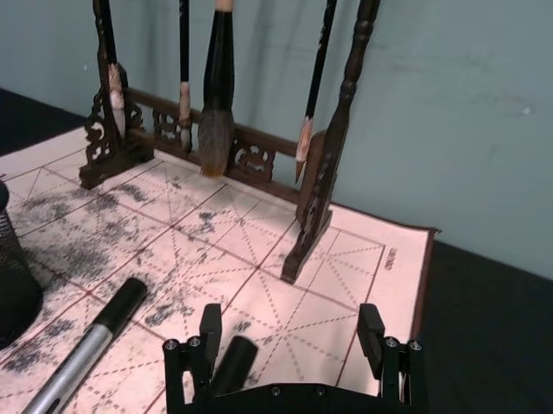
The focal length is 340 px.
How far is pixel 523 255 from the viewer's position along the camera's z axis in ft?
1.181

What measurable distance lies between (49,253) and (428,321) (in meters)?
0.326

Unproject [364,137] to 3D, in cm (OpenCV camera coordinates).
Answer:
(9.7, -7.6, 36.9)

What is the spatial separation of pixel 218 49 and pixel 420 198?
26.1 centimetres

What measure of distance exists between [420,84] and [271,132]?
0.171 m

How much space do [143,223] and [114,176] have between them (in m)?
0.099

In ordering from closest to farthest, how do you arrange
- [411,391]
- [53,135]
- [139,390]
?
[411,391]
[139,390]
[53,135]

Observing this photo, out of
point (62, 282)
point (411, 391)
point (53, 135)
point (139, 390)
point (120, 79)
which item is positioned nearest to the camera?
point (411, 391)

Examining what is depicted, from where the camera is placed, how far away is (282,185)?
0.317 meters

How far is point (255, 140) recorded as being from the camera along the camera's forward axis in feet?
0.988

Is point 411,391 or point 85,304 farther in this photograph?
point 85,304

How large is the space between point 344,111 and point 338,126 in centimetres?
1.2

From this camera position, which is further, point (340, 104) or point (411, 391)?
point (340, 104)

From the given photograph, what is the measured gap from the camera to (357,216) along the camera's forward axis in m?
0.389

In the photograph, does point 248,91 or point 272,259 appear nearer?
point 272,259

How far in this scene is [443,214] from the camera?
37.3 cm

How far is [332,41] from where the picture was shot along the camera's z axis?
1.104ft

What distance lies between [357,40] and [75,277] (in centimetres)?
27.8

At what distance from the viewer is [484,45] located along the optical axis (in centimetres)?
29.0

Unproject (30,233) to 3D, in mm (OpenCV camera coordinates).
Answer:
(-222, 24, 307)

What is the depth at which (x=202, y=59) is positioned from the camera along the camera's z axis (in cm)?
40.5

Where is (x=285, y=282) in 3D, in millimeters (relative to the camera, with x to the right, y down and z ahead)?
(10, 66, 297)

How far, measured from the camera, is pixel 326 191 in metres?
0.287
